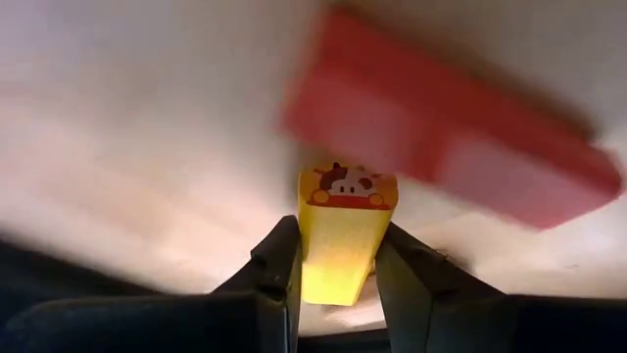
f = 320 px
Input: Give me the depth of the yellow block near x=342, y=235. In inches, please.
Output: 3.4in.
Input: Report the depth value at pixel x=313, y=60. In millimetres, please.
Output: 61mm.
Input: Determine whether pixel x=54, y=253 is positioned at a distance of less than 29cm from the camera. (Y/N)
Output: Y.
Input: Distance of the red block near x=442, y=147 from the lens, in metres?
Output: 0.068m.
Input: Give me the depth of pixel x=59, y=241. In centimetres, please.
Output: 17.4cm.
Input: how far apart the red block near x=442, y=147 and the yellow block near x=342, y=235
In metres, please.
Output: 0.035m.
